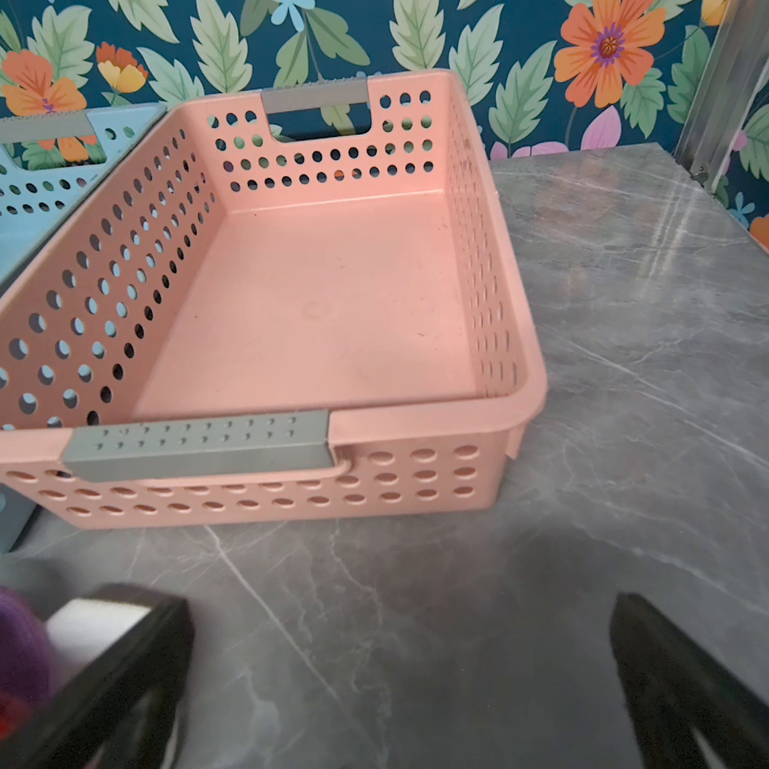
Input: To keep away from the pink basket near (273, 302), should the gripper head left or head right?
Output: right
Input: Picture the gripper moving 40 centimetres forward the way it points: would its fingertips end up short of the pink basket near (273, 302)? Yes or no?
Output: No.
